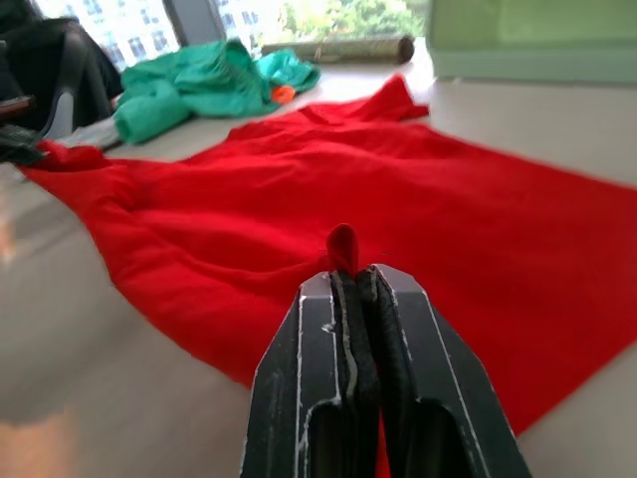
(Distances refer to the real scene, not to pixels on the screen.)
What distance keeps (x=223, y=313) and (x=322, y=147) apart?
0.19 metres

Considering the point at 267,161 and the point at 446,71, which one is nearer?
the point at 267,161

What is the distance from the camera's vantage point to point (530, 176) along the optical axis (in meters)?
0.22

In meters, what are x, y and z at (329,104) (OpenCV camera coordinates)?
(0.013, -0.151, 0.444)

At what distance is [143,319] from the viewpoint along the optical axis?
7.98 inches

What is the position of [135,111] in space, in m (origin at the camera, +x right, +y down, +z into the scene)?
(-0.254, -0.176, 0.541)

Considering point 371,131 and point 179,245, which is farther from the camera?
point 371,131

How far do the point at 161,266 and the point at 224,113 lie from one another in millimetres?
392

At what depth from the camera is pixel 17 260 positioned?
0.994 feet

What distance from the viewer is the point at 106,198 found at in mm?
301

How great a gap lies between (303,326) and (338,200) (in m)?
0.19

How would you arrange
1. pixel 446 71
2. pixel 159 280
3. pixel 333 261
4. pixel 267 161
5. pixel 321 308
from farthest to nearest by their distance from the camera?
pixel 446 71, pixel 267 161, pixel 159 280, pixel 333 261, pixel 321 308

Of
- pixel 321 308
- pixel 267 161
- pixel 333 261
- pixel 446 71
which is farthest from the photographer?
pixel 446 71

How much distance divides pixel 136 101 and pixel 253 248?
17.75 inches

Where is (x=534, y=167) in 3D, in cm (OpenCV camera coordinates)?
(12.9, -4.1, 22.9)

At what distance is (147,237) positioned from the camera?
9.74 inches

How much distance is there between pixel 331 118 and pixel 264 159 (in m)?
0.12

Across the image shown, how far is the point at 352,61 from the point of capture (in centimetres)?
60.8

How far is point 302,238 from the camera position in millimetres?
230

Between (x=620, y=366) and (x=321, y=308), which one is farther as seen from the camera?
(x=620, y=366)

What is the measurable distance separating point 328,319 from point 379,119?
34.4 centimetres

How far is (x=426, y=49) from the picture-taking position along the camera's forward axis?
0.44 meters

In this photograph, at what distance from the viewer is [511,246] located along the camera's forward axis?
181 mm
